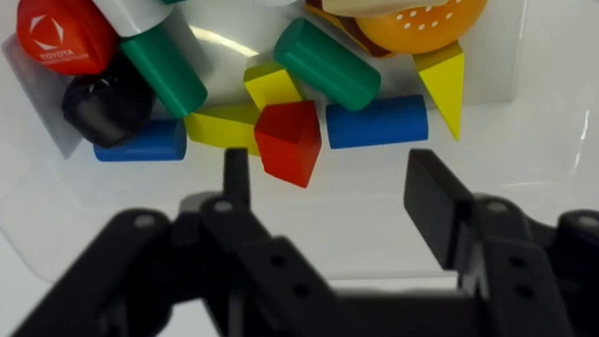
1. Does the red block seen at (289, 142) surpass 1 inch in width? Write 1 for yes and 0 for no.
1
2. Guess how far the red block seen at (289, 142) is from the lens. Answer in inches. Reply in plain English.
As far as I can tell, the red block seen at (289, 142) is 11.3 inches from the camera.
